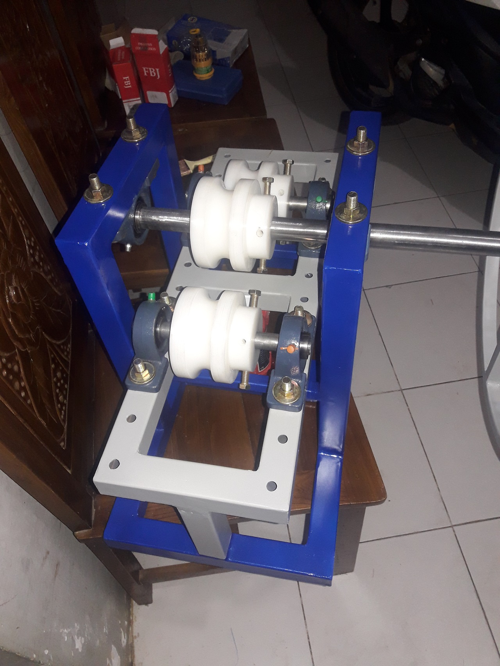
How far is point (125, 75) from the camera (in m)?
1.373
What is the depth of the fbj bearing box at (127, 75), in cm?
139.5
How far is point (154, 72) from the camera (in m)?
1.353
